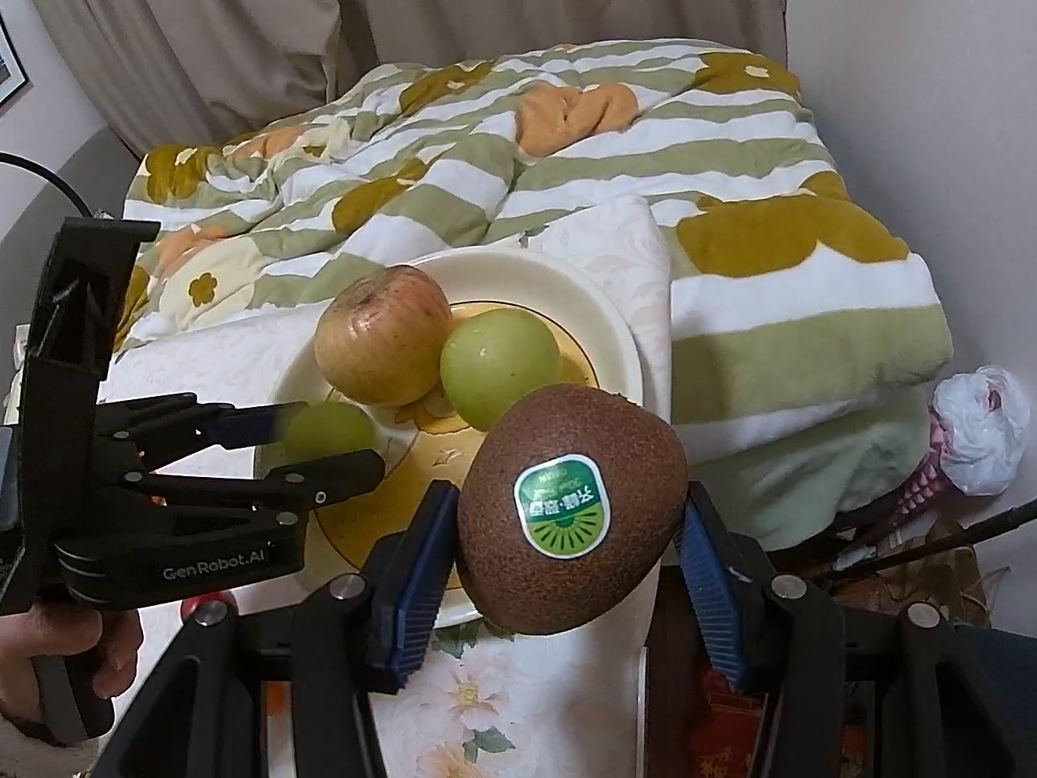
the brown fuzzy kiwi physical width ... 2 in
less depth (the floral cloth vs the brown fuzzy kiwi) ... The brown fuzzy kiwi
